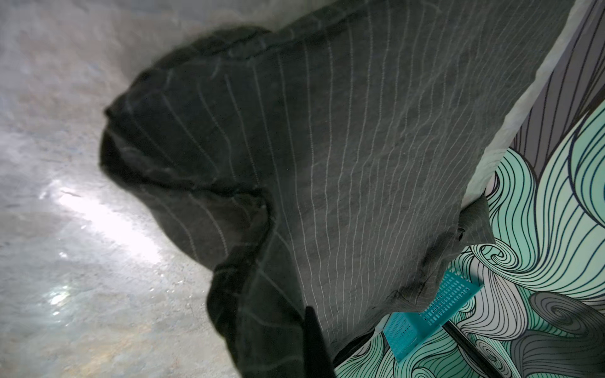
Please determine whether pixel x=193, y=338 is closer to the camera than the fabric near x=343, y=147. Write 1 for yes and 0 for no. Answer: 0
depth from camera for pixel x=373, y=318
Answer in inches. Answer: The depth is 20.4 inches.
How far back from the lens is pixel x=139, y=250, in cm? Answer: That's 11.6 centimetres.
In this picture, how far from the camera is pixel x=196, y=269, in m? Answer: That's 0.145 metres.
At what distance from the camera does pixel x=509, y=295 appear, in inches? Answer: About 21.7 inches from the camera.
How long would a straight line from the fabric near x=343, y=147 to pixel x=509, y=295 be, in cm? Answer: 72.7 centimetres or so.
